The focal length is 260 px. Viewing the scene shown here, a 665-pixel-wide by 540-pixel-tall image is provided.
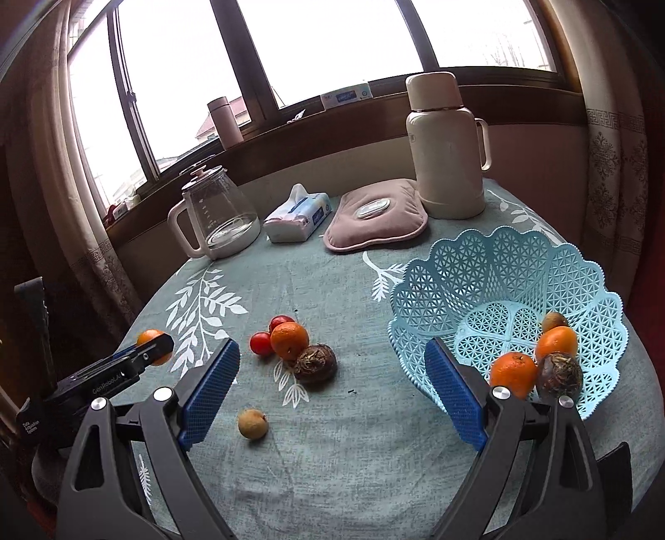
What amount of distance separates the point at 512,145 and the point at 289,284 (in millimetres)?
687

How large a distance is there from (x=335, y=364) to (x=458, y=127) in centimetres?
36.7

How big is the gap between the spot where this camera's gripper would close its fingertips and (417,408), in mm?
109

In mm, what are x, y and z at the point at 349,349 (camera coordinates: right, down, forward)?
(20, 77, 248)

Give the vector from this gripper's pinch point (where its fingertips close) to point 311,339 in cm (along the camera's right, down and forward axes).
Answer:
(-2.1, 3.7, 14.6)

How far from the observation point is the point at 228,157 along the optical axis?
642mm

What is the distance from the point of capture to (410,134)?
35.7 centimetres

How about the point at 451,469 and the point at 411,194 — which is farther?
the point at 411,194

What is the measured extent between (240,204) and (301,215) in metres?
0.173

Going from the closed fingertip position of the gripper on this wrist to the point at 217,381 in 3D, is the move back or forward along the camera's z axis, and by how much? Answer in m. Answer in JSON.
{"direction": "back", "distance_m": 0.038}

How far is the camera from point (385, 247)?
1.208ft

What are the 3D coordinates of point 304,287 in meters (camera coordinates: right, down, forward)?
(-0.036, 0.021, 0.359)

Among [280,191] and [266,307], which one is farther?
[280,191]

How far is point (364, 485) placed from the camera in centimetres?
13.2

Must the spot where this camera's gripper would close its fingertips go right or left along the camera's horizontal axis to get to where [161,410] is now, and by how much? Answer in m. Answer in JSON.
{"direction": "left", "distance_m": 0.055}

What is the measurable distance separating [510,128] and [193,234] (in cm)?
103.9

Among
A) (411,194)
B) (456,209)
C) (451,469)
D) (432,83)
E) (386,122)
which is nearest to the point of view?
(451,469)

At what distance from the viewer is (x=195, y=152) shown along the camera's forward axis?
0.756 m

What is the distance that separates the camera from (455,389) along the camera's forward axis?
81 mm

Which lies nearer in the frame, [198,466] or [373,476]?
[373,476]

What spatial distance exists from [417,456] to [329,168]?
0.640 m

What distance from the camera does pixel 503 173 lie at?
1.834 feet

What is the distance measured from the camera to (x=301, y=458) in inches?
6.45

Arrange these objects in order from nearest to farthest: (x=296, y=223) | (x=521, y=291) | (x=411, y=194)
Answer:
(x=521, y=291) < (x=411, y=194) < (x=296, y=223)

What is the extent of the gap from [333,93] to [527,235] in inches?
21.54

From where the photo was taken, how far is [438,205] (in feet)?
1.280

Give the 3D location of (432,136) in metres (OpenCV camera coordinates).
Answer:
(0.157, -0.208, 0.328)
